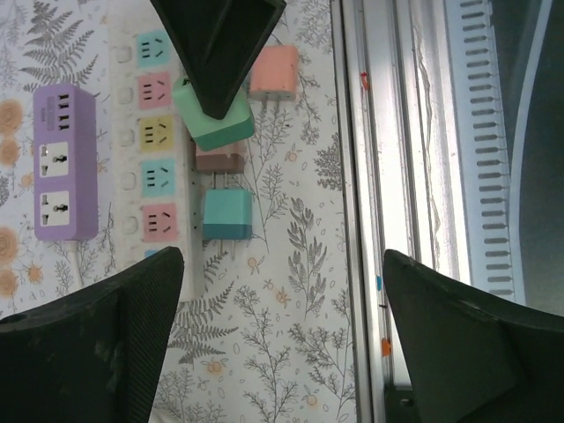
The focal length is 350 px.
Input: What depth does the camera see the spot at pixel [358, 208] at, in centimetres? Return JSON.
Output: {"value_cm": 31.6}
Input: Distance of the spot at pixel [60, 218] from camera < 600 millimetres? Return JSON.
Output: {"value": true}
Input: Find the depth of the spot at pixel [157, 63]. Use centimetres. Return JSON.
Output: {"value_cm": 32.7}
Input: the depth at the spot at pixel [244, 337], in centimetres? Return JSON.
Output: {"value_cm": 32.8}
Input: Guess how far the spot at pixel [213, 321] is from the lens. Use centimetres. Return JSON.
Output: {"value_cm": 33.4}
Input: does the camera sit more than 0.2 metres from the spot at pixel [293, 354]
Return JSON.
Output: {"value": true}
